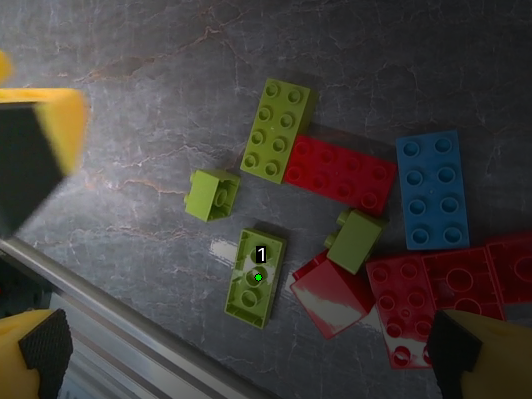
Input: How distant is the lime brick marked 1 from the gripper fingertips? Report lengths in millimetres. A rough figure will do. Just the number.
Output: 185
